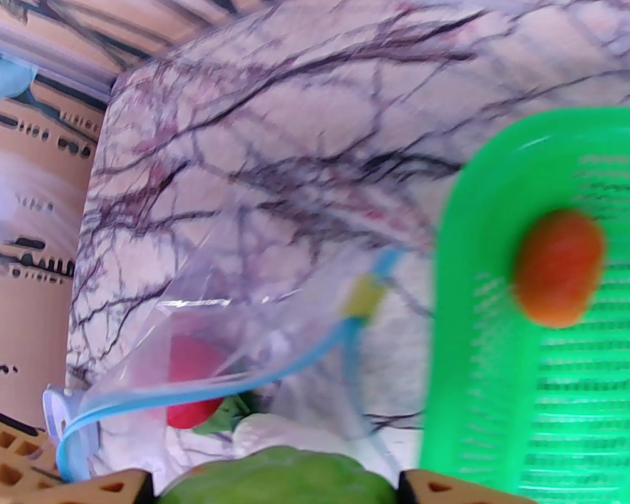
Taking depth into account, point (72,374) and point (420,89) are 21 inches apart.
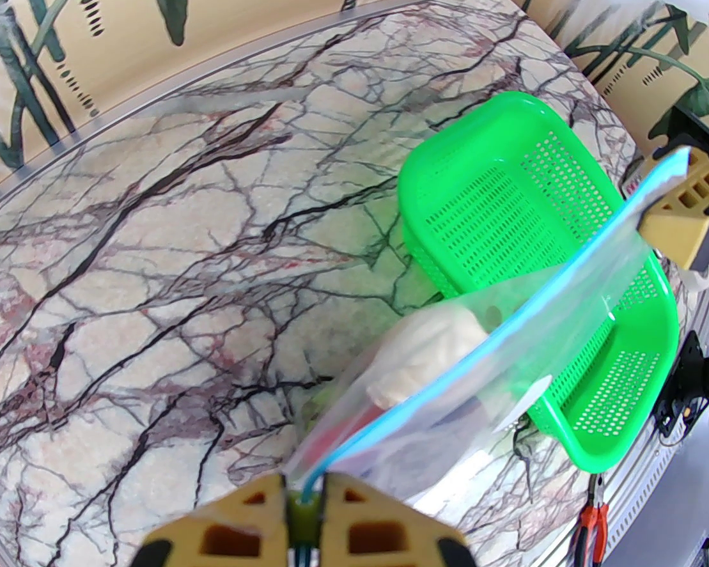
Taking depth into account, point (186,448) and point (204,241) are 8 inches apart.
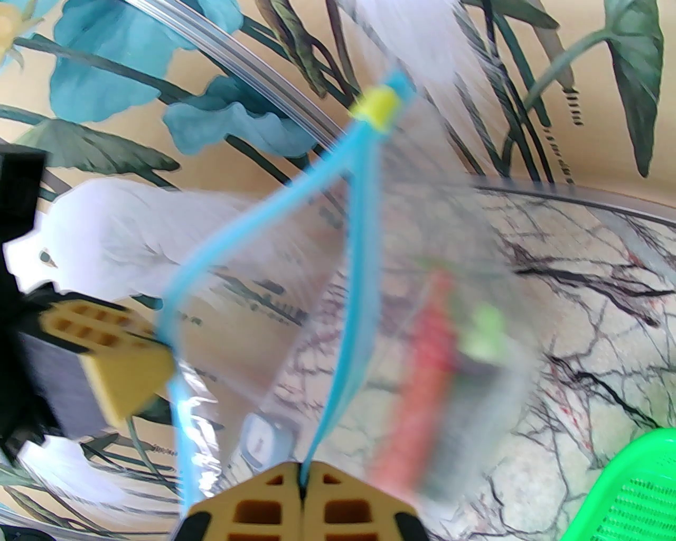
Taking depth into account, point (499,511) and point (202,240) are 22 inches apart.
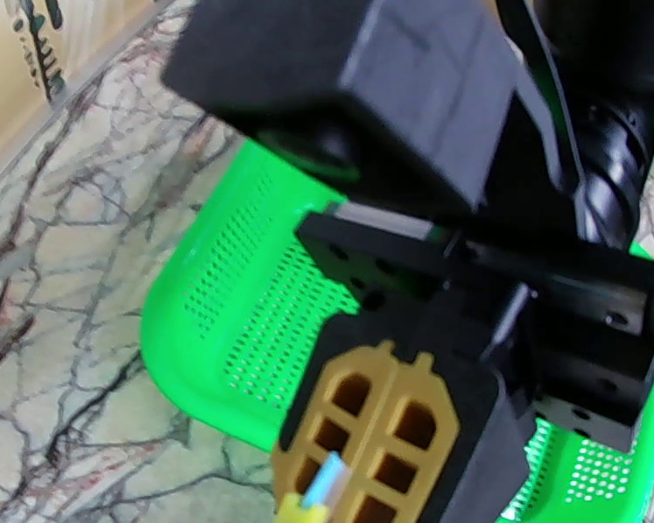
Taking depth into account, point (422,180) and point (42,264) are 18 inches apart.
